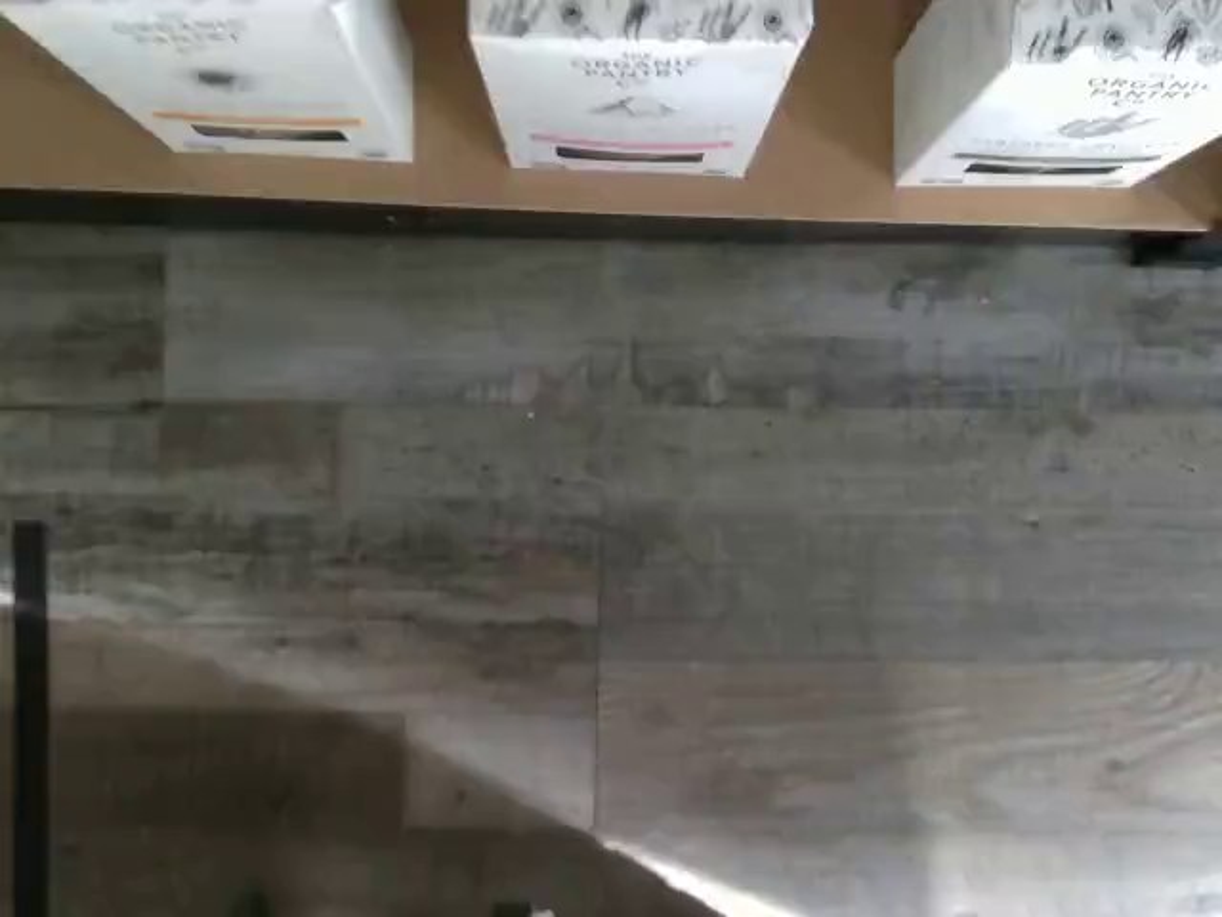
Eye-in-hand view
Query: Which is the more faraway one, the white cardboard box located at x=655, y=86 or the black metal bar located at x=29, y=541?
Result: the black metal bar
